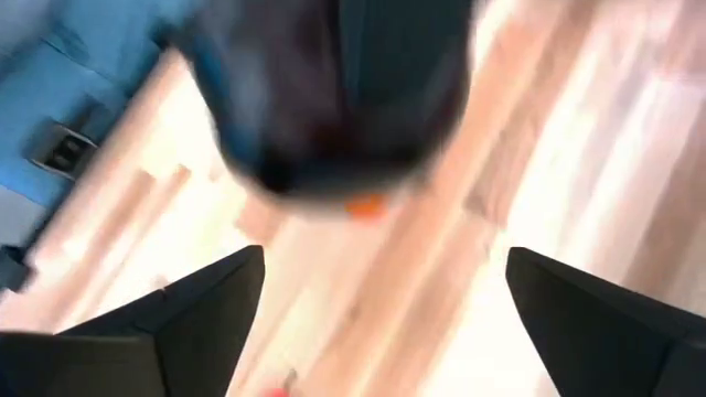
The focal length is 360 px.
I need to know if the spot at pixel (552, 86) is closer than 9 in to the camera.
no
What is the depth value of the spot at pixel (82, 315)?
approximately 337 mm
